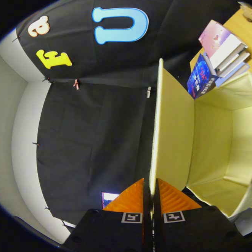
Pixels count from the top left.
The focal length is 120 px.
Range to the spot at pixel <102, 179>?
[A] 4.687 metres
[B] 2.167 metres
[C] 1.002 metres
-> [C]
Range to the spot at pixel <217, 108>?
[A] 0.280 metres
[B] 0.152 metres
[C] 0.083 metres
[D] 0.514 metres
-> [A]
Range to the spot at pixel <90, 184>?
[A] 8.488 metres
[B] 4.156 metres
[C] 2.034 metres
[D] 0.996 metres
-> [D]
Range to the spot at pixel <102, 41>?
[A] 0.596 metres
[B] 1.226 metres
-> [A]
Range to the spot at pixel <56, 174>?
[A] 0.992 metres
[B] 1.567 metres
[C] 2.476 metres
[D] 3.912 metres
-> [A]
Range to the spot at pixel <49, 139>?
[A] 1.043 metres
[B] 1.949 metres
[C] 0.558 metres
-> [A]
